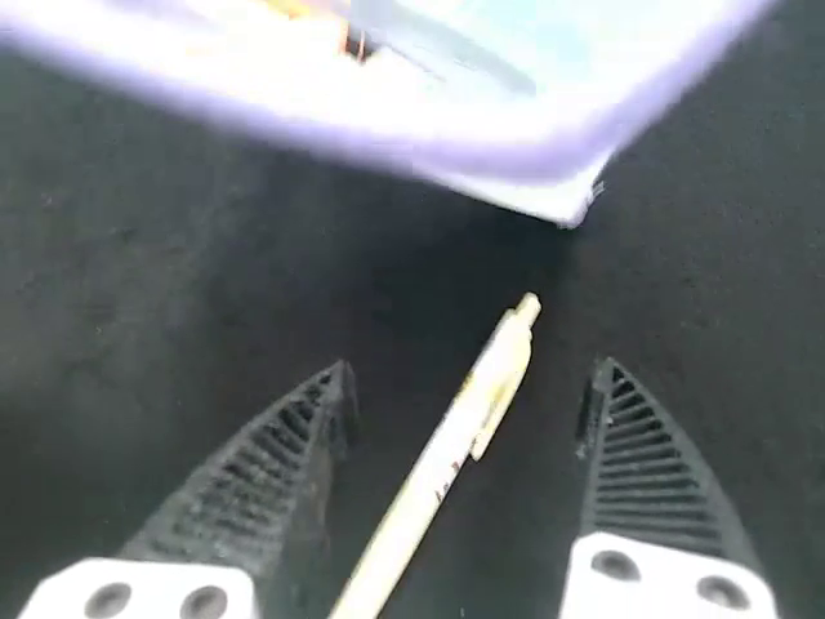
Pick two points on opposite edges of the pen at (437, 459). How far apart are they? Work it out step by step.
Real size ≈ 1.4 cm
Endpoints: (422, 450), (458, 472)
Size in the image = √((458 - 422)² + (472 - 450)²) = 42 px
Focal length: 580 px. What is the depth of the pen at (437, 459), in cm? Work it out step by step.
Distance from the camera = focal length · real size / size in the image = 580 · 1.4 / 42 = 19.3 cm
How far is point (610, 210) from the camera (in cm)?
24.6
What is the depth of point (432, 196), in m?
0.243
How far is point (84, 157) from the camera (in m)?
0.240
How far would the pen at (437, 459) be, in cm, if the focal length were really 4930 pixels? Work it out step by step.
Distance from the camera = focal length · real size / size in the image = 4930 · 1.4 / 42 = 164.3 cm
